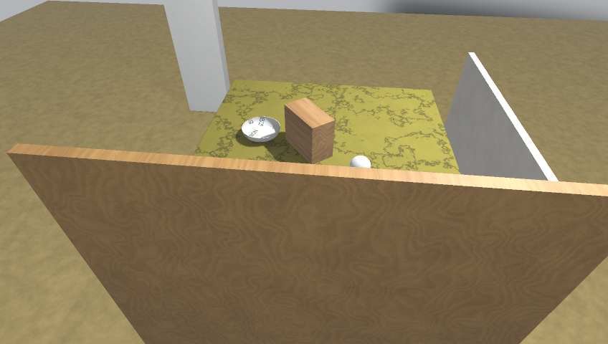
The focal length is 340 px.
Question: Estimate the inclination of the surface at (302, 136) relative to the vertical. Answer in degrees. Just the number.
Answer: 0

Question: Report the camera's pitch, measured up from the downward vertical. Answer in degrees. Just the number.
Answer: 48

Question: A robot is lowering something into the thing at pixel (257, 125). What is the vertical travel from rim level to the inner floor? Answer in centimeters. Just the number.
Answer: 2.5

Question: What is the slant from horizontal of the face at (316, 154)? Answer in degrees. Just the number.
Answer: 90

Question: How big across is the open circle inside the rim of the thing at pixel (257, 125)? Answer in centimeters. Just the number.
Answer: 11.6

